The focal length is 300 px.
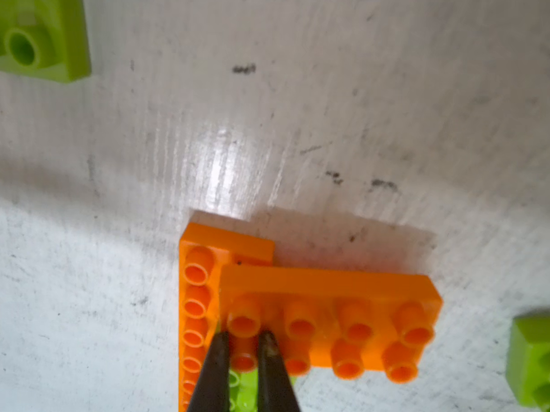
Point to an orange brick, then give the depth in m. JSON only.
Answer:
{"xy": [328, 324], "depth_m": 0.100}

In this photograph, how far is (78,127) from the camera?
0.093 m

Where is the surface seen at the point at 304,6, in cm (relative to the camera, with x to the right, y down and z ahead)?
(0.7, -4.8, 7.6)

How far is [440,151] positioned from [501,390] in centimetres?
11.1

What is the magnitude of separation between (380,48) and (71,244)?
0.130 metres

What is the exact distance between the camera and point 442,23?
77 millimetres

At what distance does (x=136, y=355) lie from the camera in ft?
0.501

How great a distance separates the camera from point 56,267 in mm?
126

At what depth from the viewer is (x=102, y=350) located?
0.502ft

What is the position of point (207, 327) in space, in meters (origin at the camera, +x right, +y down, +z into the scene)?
(-0.026, 0.043, 0.116)

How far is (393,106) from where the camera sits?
3.45 inches

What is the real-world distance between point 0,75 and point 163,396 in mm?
163

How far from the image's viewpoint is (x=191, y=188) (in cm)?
10.3

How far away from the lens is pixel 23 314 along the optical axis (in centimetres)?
14.4

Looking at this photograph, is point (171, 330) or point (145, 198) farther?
point (171, 330)

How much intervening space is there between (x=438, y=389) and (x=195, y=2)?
171 mm

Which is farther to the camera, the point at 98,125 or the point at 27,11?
the point at 98,125

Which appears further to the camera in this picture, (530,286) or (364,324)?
(530,286)
